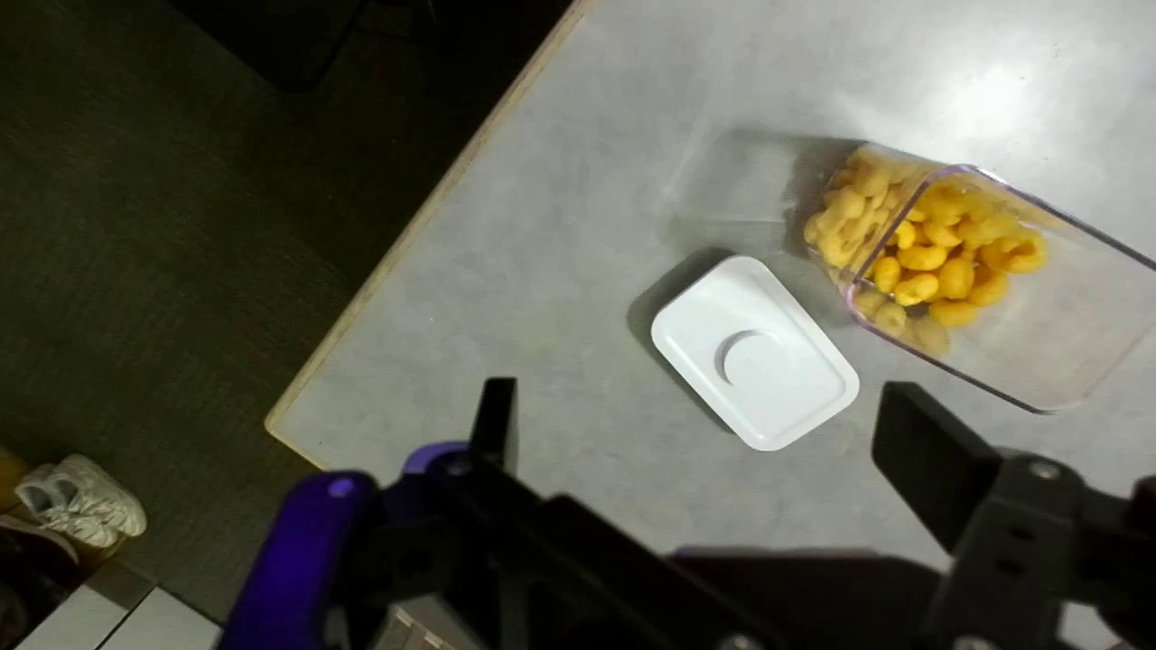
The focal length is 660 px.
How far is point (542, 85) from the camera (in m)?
0.491
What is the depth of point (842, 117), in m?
0.481
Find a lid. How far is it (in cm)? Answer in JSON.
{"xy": [787, 406], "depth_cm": 53.7}
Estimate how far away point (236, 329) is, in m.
1.474
